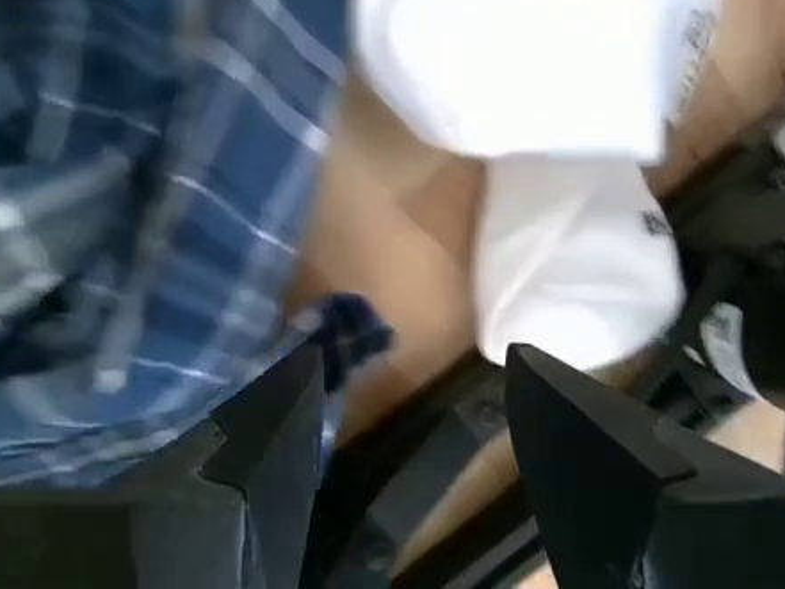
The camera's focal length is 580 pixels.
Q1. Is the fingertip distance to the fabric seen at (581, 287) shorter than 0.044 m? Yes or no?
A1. No

